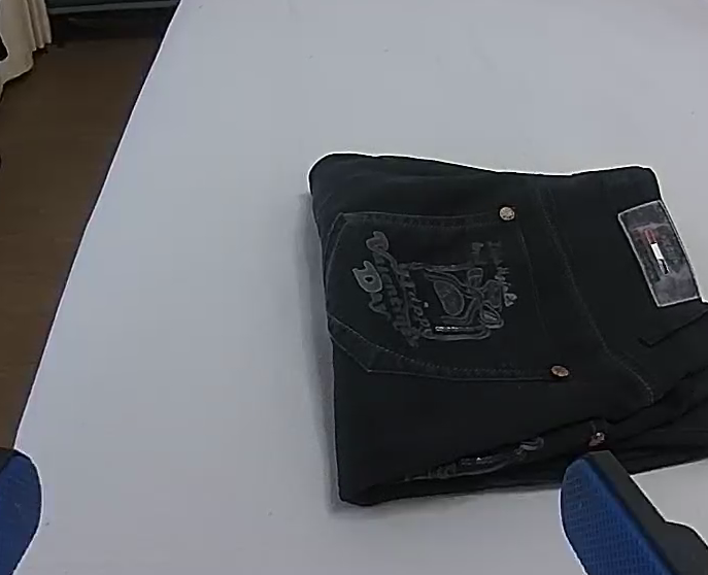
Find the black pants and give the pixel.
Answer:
(515, 323)

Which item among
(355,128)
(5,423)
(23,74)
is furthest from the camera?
(23,74)

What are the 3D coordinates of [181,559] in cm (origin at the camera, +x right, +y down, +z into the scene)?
(-8.8, 14.2, 29.9)

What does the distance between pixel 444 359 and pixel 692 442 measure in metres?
0.171

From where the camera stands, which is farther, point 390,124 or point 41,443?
point 390,124

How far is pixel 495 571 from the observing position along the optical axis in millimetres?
307

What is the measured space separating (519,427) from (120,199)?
1.157 ft

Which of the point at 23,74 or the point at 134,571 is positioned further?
the point at 23,74

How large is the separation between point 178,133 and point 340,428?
13.48 inches

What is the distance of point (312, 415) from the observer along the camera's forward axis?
0.366 meters

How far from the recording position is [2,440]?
1018 millimetres

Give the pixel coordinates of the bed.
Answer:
[423, 75]

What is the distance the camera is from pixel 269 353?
0.395m

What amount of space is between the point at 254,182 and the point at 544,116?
1.016 ft

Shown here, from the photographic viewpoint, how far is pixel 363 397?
345mm

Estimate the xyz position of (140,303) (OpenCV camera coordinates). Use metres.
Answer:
(-0.145, 0.011, 0.414)

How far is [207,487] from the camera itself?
32.9cm

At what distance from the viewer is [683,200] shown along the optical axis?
1.769ft

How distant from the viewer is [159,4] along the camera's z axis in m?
1.772
